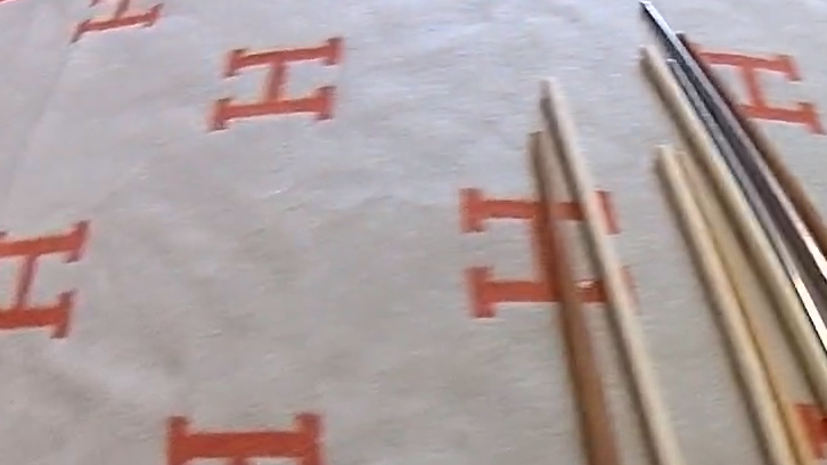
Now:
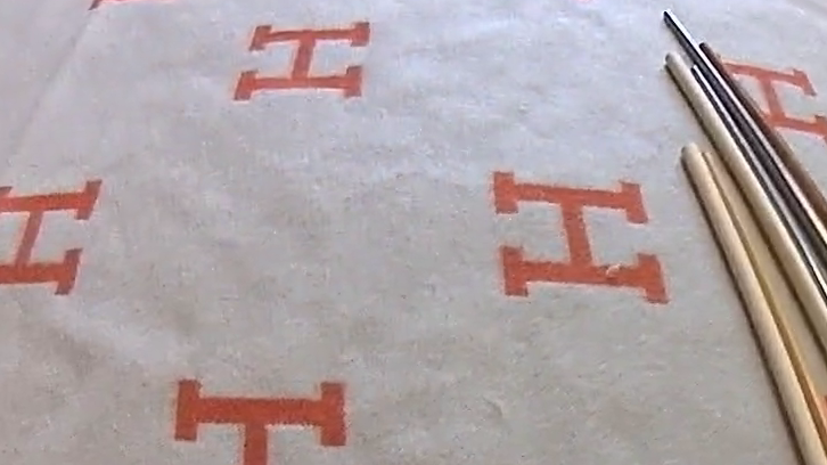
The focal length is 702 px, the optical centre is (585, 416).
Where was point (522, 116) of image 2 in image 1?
[492, 128]
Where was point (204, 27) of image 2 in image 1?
[181, 54]
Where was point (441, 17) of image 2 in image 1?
[412, 26]
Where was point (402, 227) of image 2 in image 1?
[373, 253]
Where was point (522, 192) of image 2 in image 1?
[490, 208]
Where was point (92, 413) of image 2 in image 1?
[92, 452]
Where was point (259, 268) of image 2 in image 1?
[238, 303]
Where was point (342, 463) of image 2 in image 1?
out of view
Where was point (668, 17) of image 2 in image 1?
[645, 8]
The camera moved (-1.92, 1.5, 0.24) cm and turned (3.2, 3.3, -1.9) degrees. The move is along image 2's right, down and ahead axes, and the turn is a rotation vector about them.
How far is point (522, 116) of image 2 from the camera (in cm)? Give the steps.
Same point in image 1: (492, 128)
Lens distortion: too large to triangulate
Depth ≈ 21.4 cm
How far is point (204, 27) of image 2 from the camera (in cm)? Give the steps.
Same point in image 1: (181, 54)
Lens distortion: too large to triangulate
Depth ≈ 20.9 cm
